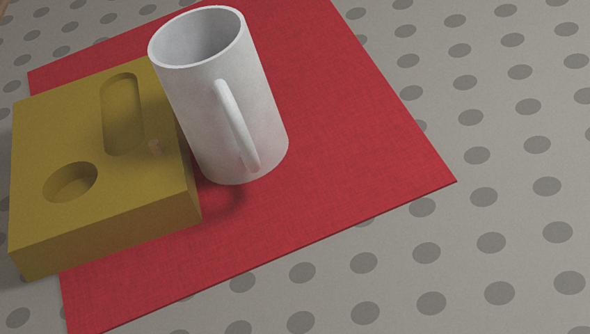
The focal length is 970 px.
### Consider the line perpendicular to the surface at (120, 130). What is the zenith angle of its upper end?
roughly 0 degrees

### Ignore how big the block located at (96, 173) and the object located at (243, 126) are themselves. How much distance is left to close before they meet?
roughly 6 millimetres

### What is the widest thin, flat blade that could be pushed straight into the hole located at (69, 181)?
roughly 42 millimetres

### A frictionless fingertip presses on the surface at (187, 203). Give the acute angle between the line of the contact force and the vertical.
roughly 90 degrees

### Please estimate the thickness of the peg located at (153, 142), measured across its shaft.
roughly 8 millimetres

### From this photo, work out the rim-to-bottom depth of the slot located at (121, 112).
roughly 6 millimetres

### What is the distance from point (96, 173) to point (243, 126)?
roughly 149 millimetres

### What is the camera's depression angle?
roughly 40 degrees

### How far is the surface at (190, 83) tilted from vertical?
roughly 0 degrees

